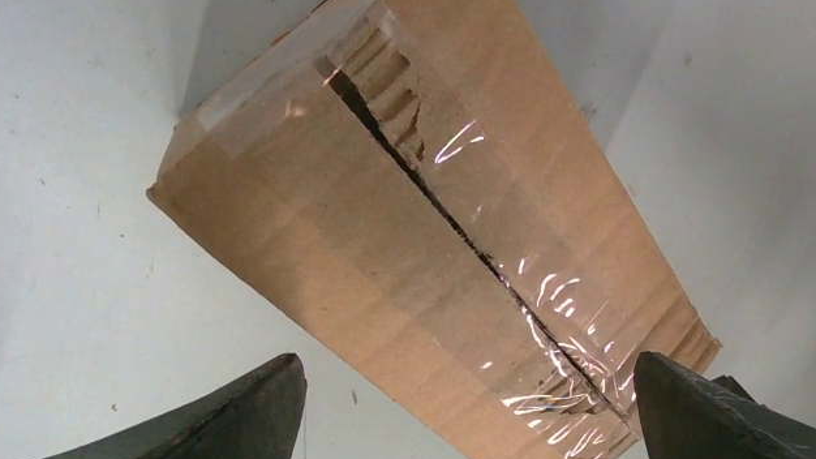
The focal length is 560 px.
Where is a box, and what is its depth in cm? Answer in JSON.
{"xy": [386, 175], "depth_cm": 13.9}
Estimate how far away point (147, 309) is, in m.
0.241
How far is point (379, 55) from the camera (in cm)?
12.8
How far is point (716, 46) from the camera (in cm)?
32.0
